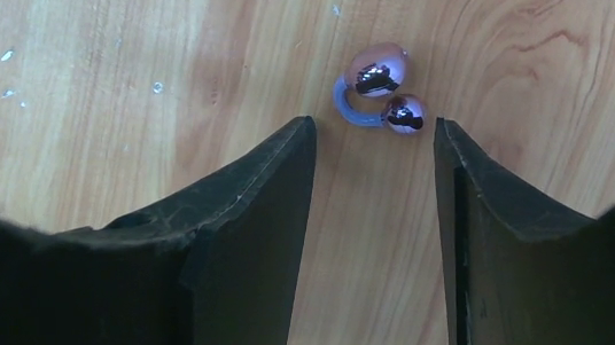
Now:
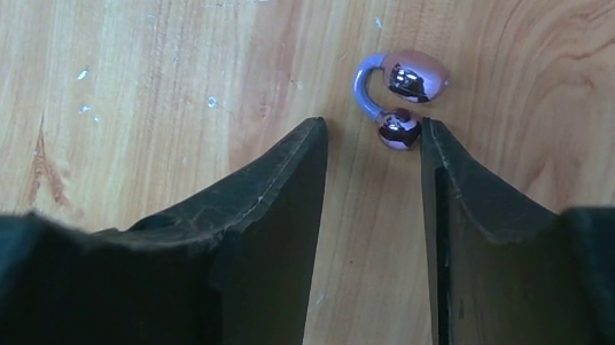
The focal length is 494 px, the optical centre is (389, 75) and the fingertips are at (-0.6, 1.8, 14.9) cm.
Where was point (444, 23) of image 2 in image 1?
[401, 13]
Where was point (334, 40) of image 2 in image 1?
[291, 26]
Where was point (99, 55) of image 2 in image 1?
[27, 35]
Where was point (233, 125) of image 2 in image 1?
[181, 112]
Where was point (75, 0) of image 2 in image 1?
out of view
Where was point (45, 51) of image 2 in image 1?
out of view
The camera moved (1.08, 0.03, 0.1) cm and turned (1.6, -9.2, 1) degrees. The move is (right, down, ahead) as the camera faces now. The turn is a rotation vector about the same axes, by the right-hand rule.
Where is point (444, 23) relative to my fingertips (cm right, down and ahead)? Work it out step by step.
Match in image 1: (401, 13)
Lens distortion: small
Without the rotation = (401, 13) rotated by (-1.6, 9.2, -1) degrees = (480, 25)
Disparity in x = 480 - 444 = 36 px
Pixels from centre = 480 - 389 = 91 px
Depth = (focal length * move right - pixels from centre * move ahead) / disparity = (494 * 1.08 - 91 * 0.1) / 36 = (533.52 - 9.1) / 36 = 524.42 / 36 = 14.6 cm
Right of the camera = (x - centre x) * depth / focal length = (444 - 389) * 14.6 / 494 = 1.6 cm
Down from the camera = (y - centre y) * depth / focal length = (23 - 75) * 14.6 / 494 = -1.5 cm
Offset = (right, down, depth) - fingertips = (1.6, -1.5, 14.6) - (-0.6, 1.8, 14.9) = (2.2, -3.3, -0.3) cm
Is that point where the fingertips would close? no
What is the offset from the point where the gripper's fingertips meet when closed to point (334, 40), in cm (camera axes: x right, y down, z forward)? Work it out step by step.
Match in image 1: (291, 26)
Lens distortion: small
Without the rotation = (291, 26) rotated by (-1.6, 9.2, -1) degrees = (371, 42)
Disparity in x = 371 - 334 = 37 px
Pixels from centre = 371 - 389 = -18 px
Depth = (focal length * move right - pixels from centre * move ahead) / disparity = (494 * 1.08 - (-18) * 0.1) / 37 = (533.52 - (-1.8)) / 37 = 535.32 / 37 = 14.5 cm
Right of the camera = (x - centre x) * depth / focal length = (334 - 389) * 14.5 / 494 = -1.6 cm
Down from the camera = (y - centre y) * depth / focal length = (40 - 75) * 14.5 / 494 = -1.0 cm
Offset = (right, down, depth) - fingertips = (-1.6, -1.0, 14.5) - (-0.6, 1.8, 14.9) = (-1.0, -2.8, -0.4) cm
Is that point where the fingertips would close? no
